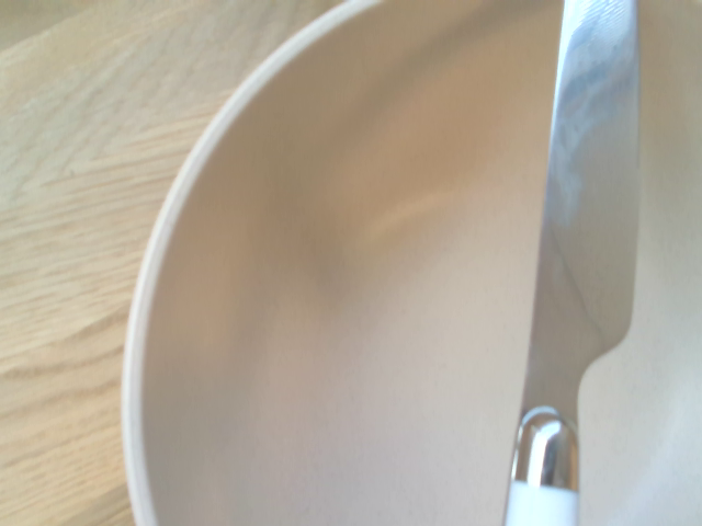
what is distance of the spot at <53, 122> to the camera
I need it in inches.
8.5 inches
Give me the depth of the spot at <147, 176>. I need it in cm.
21.6 centimetres
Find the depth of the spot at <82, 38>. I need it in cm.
22.4 centimetres
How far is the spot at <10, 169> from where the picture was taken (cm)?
21.2 centimetres
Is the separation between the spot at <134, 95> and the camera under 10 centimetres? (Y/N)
N
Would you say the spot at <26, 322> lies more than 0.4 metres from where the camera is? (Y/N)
N
